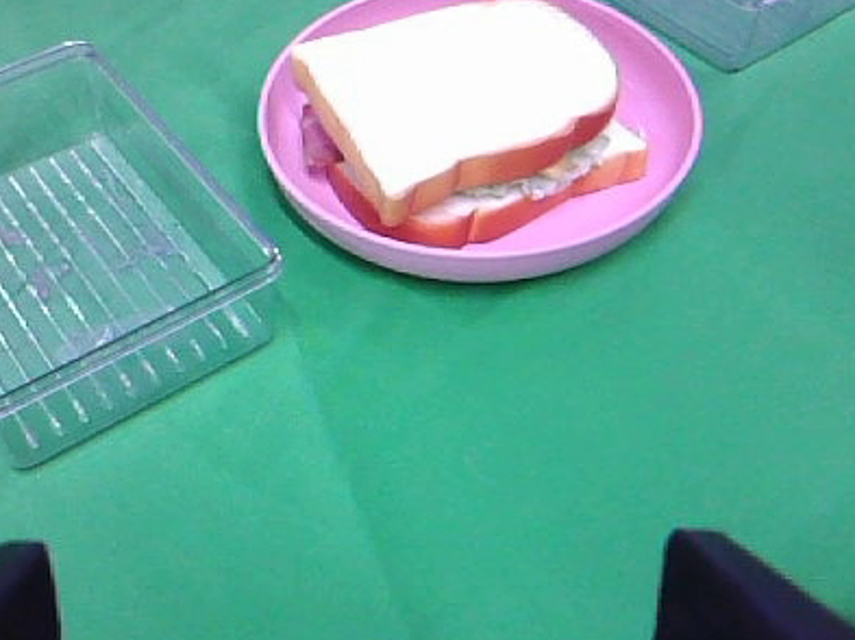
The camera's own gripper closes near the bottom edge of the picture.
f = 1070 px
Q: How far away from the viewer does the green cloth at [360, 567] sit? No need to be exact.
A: 15 inches
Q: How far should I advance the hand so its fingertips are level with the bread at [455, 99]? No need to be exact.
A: 16 inches
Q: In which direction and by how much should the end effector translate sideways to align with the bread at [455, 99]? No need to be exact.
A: right: 2 inches
